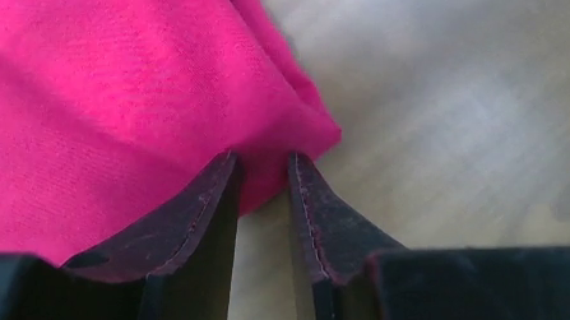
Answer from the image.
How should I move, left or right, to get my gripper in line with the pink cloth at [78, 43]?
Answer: left
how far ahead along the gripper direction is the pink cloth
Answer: about 1.6 cm
